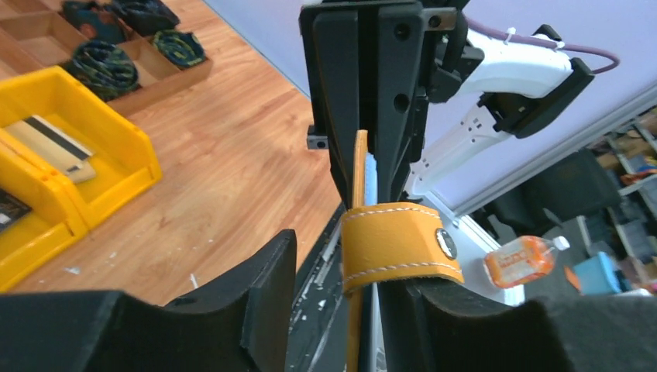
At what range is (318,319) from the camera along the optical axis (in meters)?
0.533

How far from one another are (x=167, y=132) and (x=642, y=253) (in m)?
5.194

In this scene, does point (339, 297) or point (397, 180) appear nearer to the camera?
point (397, 180)

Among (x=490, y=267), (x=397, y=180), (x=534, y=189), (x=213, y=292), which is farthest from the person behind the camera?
(x=534, y=189)

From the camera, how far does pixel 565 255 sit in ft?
12.189

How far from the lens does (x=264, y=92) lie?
30.36 inches

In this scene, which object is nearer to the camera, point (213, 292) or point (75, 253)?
point (213, 292)

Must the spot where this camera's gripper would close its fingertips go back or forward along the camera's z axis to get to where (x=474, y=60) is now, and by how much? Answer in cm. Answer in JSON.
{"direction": "forward", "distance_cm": 14.1}

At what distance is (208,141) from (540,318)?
62.5 cm

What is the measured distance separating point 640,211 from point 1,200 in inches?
224.97

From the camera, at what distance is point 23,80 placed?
39.0 cm

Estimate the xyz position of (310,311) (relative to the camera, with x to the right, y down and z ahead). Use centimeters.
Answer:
(-3.8, 19.5, 53.3)

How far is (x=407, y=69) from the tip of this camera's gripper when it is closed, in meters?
0.085

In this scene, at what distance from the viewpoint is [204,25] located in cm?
77.2

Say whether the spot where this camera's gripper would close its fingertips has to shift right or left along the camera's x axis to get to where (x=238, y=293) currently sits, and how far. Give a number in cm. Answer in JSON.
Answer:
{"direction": "left", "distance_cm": 2.1}

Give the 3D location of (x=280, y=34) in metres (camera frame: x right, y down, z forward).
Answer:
(-0.143, -0.414, 0.889)

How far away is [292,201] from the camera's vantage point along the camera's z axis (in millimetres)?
641

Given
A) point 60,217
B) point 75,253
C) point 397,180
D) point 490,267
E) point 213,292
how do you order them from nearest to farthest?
point 213,292, point 397,180, point 60,217, point 75,253, point 490,267

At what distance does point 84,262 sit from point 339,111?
1.293 ft

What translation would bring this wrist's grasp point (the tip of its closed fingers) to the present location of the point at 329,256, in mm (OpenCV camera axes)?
(-8, 106, 471)

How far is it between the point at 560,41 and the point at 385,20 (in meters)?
0.379

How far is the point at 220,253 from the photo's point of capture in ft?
1.636

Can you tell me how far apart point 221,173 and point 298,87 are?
45.6 centimetres

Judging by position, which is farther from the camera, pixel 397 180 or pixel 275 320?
pixel 397 180

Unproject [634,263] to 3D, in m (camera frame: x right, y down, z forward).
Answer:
(3.335, 0.827, 3.678)

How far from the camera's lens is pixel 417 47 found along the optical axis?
0.515 feet

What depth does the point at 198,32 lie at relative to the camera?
2.446 feet
